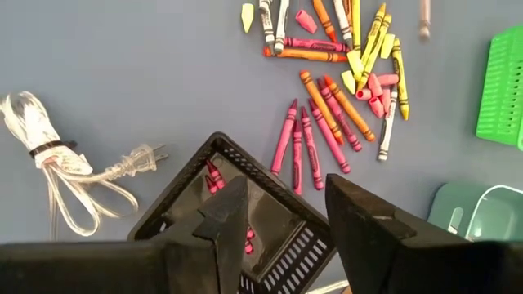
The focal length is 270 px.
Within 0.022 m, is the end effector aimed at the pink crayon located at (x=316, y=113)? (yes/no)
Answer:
no
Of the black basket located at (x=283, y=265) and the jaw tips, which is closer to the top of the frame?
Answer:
the jaw tips
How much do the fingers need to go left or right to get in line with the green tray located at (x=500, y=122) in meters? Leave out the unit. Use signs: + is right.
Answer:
0.263
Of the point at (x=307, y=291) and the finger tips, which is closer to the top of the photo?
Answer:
the finger tips
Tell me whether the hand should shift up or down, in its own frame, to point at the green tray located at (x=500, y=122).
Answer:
down
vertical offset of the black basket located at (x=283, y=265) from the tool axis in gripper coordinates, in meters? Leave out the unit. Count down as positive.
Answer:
0.154
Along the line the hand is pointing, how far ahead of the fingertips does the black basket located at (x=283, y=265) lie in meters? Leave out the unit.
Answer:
0.115
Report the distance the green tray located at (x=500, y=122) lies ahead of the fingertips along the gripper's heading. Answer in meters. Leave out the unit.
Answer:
0.195
